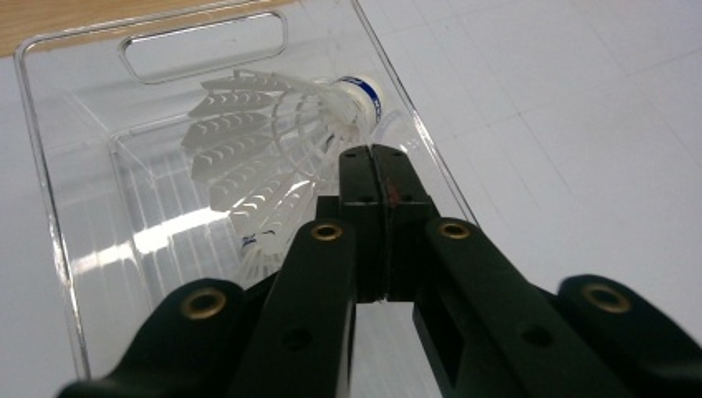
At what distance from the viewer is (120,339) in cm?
18.1

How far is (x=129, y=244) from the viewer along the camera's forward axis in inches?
7.81

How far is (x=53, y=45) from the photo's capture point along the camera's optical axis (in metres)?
0.236

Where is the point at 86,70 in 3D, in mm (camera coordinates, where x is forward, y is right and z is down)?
(233, -173, -84)

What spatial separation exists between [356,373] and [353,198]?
137 mm

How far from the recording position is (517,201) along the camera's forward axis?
24.5cm

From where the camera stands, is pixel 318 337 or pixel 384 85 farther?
pixel 384 85

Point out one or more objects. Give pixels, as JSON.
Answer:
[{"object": "clear tray", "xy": [50, 208]}]

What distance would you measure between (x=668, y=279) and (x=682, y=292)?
12mm

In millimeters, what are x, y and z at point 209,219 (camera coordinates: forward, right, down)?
(210, -82, 12)

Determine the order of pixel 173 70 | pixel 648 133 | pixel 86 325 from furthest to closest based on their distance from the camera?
pixel 648 133 > pixel 173 70 > pixel 86 325

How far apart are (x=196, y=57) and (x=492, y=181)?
0.224 m

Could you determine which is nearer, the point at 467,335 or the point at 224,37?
the point at 467,335

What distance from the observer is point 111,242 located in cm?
19.7

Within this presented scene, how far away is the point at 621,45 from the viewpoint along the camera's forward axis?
318 mm

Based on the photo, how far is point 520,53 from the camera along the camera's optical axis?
0.972 feet

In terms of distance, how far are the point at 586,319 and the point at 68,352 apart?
0.727ft

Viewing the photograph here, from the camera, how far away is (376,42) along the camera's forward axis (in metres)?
0.278
